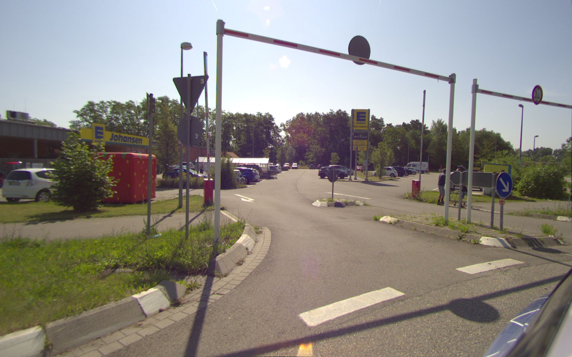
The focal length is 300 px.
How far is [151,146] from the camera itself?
6.04 metres

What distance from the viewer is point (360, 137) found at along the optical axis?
33.7 metres

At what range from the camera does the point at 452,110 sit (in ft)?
25.4

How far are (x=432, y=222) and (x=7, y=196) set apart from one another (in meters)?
16.5

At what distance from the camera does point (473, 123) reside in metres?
8.15

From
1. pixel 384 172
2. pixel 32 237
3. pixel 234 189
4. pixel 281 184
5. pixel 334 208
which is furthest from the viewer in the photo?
pixel 384 172

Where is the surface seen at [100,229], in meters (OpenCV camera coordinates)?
(-4.31, 1.25, 7.02)

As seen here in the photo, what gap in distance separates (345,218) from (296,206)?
3354 millimetres

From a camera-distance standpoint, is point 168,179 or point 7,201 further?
point 168,179

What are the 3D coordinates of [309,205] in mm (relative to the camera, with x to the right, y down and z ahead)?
(1186, 1252, 12612)

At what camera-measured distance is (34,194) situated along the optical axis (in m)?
12.7

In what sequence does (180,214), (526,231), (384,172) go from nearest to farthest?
(526,231)
(180,214)
(384,172)

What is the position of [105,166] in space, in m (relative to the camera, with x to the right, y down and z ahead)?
(-6.63, -0.30, 11.10)

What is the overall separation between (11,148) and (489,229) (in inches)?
1426

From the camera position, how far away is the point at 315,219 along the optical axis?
9.06m

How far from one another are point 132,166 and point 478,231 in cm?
1290

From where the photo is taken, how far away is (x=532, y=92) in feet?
30.0

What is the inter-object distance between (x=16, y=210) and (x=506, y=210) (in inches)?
747

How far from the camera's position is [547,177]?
67.3ft

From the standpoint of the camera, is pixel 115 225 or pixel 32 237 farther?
pixel 115 225

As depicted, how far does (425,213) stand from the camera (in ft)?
32.8

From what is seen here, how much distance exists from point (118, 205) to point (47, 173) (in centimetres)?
272

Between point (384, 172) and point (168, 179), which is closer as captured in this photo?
point (168, 179)
